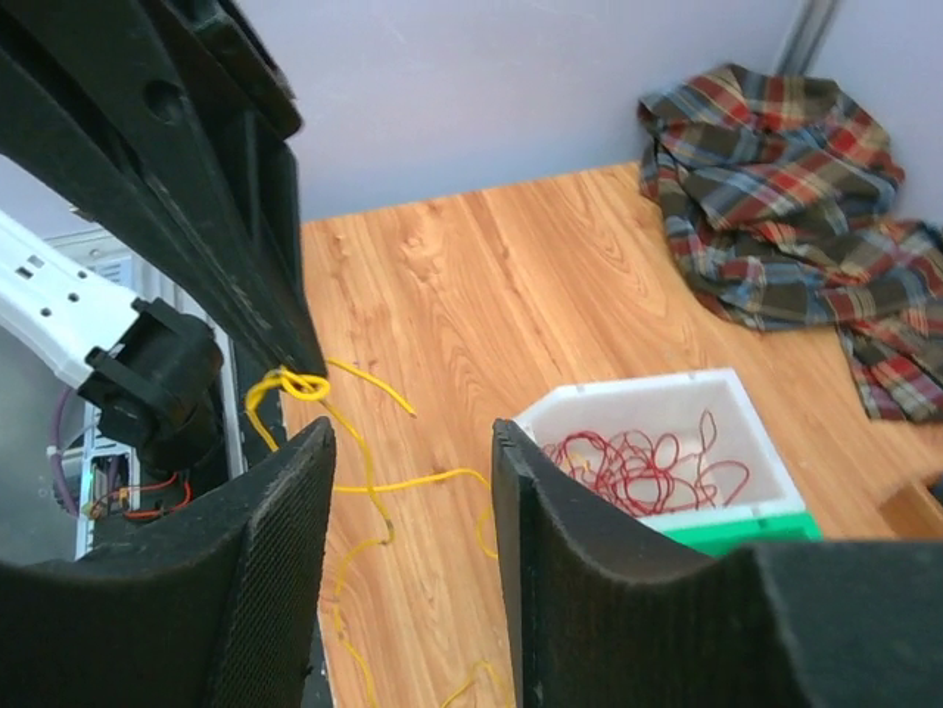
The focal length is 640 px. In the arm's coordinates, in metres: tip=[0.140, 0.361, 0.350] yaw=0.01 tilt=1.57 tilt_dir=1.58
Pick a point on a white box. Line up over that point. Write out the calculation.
White box: pixel (656, 404)
Where the gripper would land: below the image
Error right in the image ~ 0.179 m
Error up in the image ~ 0.205 m
Image right, in the arm's axes = (cos(yaw), sin(yaw)) = (cos(0.01), sin(0.01)) = (1.000, 0.010)
Image up, in the arm's axes = (-sin(yaw), cos(yaw)) = (-0.010, 1.000)
Move = error right * image right + error up * image up = 0.179 * (1.000, 0.010) + 0.205 * (-0.010, 1.000) = (0.177, 0.207) m
Goal = tip + move = (0.140, 0.361) + (0.177, 0.207) = (0.317, 0.568) m
Length of the move = sqrt(0.177**2 + 0.207**2) = 0.272 m
Lined up already (within 0.02 m)? 0.272 >= 0.02, so no
